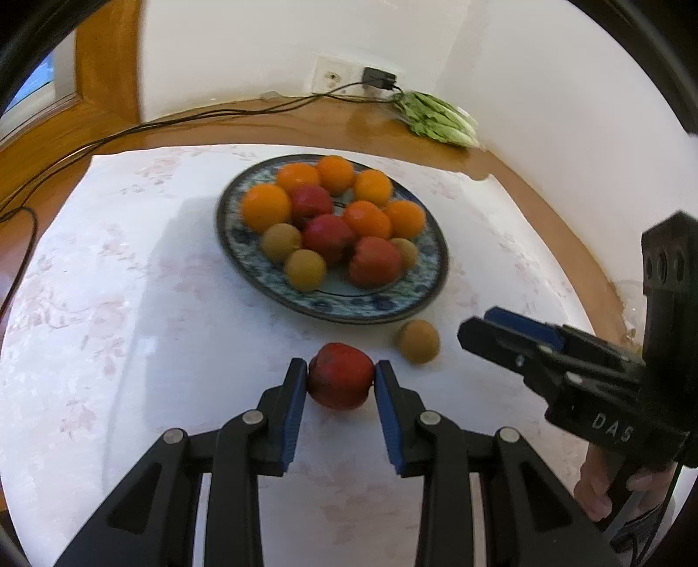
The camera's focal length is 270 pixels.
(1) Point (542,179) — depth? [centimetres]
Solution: 49.1 cm, roughly.
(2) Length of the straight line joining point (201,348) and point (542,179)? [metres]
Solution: About 0.776 m apart.
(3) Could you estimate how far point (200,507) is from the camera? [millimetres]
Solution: Roughly 83 mm from the viewpoint.
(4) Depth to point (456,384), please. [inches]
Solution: Depth: 6.3 in.
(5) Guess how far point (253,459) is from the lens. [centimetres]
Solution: The depth is 6.5 cm.
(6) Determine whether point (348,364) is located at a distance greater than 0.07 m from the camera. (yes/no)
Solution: Yes.
